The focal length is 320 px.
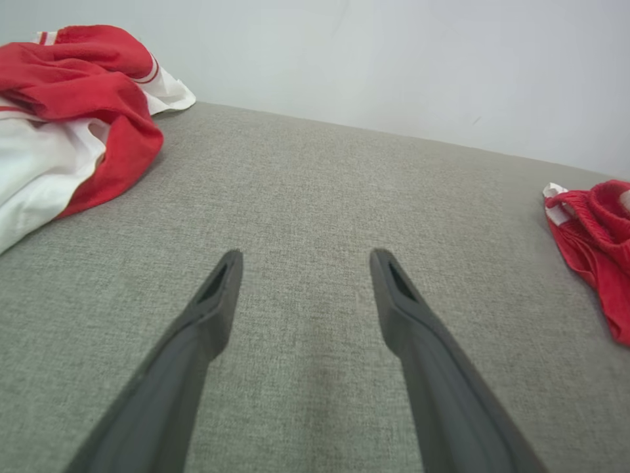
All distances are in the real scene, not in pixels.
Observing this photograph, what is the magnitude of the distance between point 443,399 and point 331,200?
0.18 meters

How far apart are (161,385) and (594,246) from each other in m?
0.27

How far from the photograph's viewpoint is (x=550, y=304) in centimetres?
18.9

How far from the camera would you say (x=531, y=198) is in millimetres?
293

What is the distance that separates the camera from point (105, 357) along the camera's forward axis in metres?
0.13

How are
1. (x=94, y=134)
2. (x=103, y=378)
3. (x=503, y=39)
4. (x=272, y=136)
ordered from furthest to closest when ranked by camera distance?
(x=503, y=39)
(x=272, y=136)
(x=94, y=134)
(x=103, y=378)

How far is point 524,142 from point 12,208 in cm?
69.4

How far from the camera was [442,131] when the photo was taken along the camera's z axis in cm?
56.7

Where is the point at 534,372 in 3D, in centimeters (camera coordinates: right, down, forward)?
(10.9, 6.8, 15.5)

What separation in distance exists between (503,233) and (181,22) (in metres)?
0.52

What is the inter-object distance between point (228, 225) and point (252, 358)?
8.8cm

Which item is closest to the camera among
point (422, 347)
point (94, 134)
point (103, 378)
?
point (422, 347)

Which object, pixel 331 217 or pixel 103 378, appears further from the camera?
pixel 331 217

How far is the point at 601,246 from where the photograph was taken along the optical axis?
0.677 feet

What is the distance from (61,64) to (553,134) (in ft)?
2.28

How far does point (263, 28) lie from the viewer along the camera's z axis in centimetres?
48.0

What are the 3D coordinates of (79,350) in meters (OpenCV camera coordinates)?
(-0.101, 0.049, 0.129)

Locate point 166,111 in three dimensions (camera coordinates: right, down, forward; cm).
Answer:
(-15.0, -12.7, 31.9)

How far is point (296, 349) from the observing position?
145 mm

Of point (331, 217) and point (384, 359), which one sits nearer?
point (384, 359)

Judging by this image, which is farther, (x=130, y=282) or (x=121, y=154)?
(x=121, y=154)

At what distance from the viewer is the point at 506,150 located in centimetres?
58.2

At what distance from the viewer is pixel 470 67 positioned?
1.679 ft
